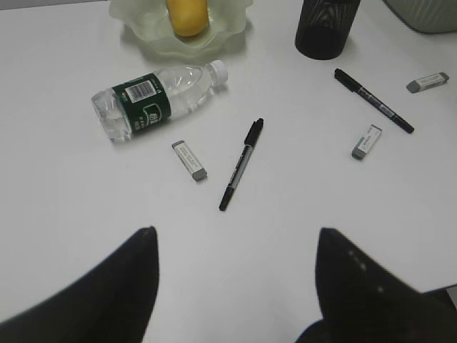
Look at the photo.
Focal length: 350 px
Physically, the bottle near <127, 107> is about 173 mm in length.
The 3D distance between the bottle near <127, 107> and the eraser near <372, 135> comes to 301 mm.
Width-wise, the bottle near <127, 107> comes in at 55 mm.
